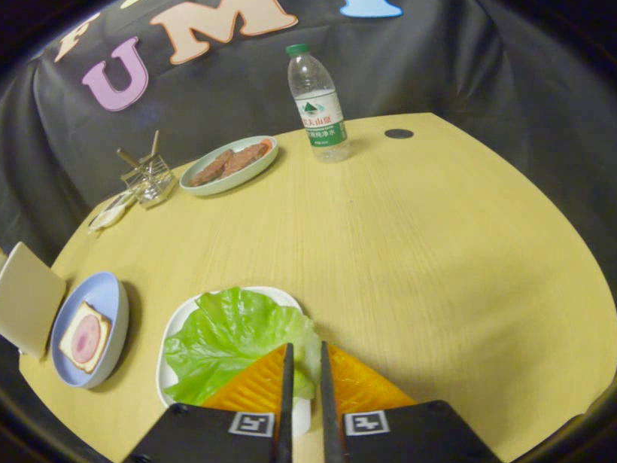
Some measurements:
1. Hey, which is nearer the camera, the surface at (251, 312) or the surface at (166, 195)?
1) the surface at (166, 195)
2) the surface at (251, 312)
2
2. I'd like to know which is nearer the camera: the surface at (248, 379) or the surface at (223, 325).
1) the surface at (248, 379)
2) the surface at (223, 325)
1
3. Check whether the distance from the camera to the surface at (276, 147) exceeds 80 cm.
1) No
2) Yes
1
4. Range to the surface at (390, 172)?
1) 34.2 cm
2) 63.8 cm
1
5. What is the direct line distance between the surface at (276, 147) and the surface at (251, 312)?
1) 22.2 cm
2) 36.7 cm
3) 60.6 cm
2
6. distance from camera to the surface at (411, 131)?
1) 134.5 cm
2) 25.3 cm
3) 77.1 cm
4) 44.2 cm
4
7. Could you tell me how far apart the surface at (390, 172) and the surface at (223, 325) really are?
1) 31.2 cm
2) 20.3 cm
1
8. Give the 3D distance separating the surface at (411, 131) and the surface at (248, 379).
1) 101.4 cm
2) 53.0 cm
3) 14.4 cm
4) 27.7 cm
2
